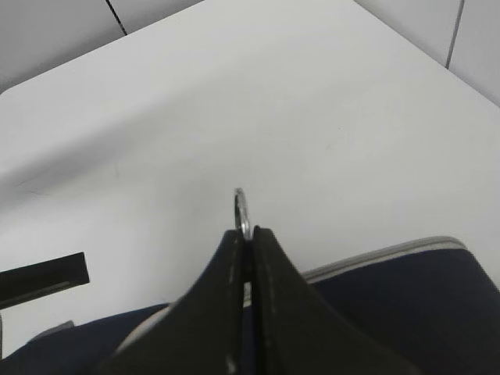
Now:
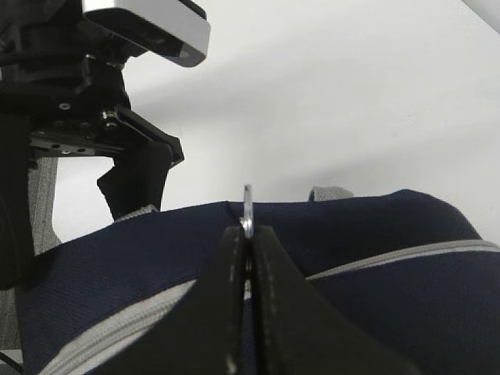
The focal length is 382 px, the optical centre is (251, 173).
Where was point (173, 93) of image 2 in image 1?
[100, 132]
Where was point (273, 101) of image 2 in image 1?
[202, 128]
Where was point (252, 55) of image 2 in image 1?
[178, 86]
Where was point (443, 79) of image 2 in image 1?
[358, 87]
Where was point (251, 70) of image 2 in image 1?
[178, 100]
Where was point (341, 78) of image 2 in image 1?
[265, 97]
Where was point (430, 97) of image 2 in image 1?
[349, 105]
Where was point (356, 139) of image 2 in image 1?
[287, 153]
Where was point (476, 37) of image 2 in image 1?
[382, 45]
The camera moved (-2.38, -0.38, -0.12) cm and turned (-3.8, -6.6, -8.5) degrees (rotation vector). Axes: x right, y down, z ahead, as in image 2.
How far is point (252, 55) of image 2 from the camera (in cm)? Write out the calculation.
Same point in image 1: (178, 86)
Lens distortion: small
Corrected for the turn = (178, 86) rotated by (3.8, 6.6, 8.5) degrees = (237, 54)
Disparity in x = 237 - 252 = -15 px
Pixels from centre = 237 - 251 = -14 px
Depth = (focal length × move right - pixels from centre × move ahead) / disparity = (382 × (-2.38) - (-14) × (-0.12)) / (-15) = (-909.16 - 1.68) / (-15) = -910.84 / (-15) = 60.7 cm
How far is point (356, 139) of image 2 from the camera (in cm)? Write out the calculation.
Same point in image 1: (287, 153)
Lens distortion: small
Corrected for the turn = (287, 153) rotated by (3.8, 6.6, 8.5) degrees = (337, 136)
Disparity in x = 337 - 356 = -19 px
Pixels from centre = 337 - 251 = 86 px
Depth = (focal length × move right - pixels from centre × move ahead) / disparity = (382 × (-2.38) - 86 × (-0.12)) / (-19) = (-909.16 - (-10.32)) / (-19) = -898.84 / (-19) = 47.3 cm
